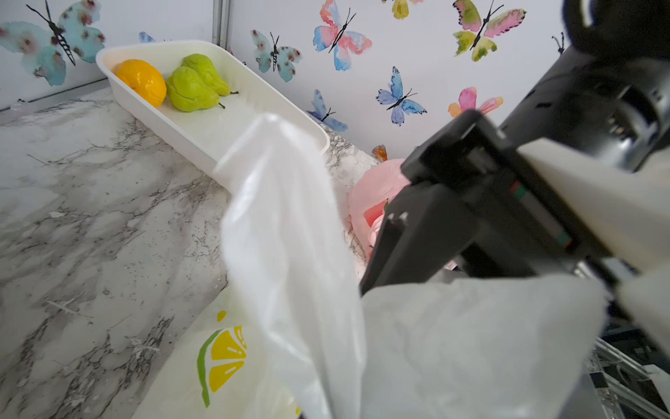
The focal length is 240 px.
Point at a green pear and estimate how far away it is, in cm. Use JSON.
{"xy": [192, 96], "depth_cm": 44.0}
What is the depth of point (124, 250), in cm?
29.9
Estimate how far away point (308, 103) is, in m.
0.73
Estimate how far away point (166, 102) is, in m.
0.45
